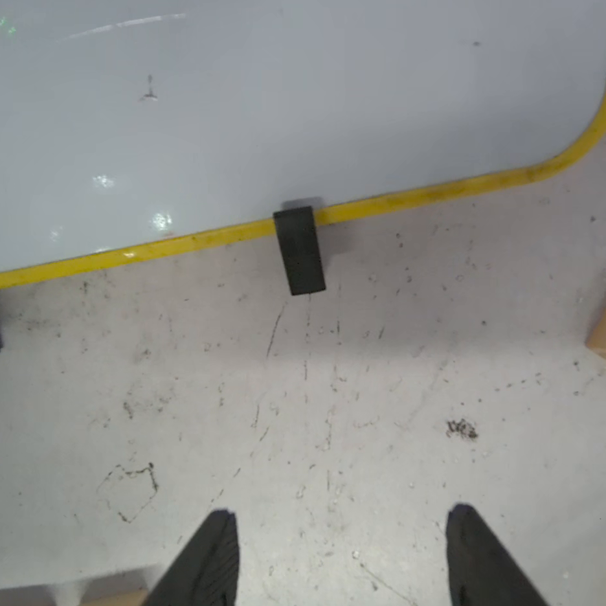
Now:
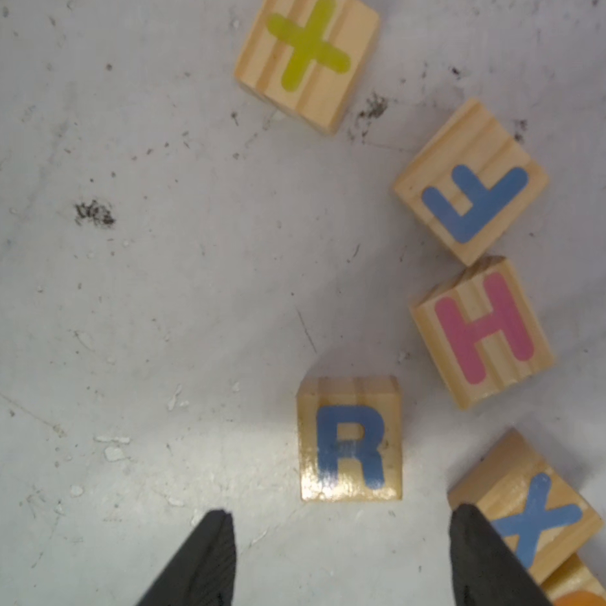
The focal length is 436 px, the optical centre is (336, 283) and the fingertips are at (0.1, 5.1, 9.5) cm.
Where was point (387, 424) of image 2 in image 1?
out of view
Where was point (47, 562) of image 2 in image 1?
out of view
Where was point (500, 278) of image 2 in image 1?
out of view
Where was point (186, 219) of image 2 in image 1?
[534, 438]
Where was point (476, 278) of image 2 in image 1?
out of view
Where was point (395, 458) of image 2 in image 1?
out of view
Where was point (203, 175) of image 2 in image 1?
[550, 405]
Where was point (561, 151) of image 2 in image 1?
out of view
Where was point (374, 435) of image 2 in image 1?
out of view
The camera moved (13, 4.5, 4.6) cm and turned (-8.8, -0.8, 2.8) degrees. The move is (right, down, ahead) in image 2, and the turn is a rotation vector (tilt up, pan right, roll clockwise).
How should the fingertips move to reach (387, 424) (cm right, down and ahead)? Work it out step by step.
Match in image 1: out of view, so can't triangulate
Depth ≈ 12.3 cm
Right of the camera ≈ 1.4 cm
Down from the camera ≈ 3.7 cm
From the fingertips = (right, down, depth) − fingertips = (1.4, 3.7, 12.3) − (0.1, 5.1, 9.5) = (1.3, -1.4, 2.8) cm
Between the fingers? no
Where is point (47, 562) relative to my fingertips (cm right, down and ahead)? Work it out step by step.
Match in image 1: out of view, so can't triangulate
Depth ≈ 14.9 cm
Right of the camera ≈ -9.9 cm
Down from the camera ≈ 8.9 cm
From the fingertips = (right, down, depth) − fingertips = (-9.9, 8.9, 14.9) − (0.1, 5.1, 9.5) = (-10.0, 3.8, 5.4) cm
Between the fingers? no
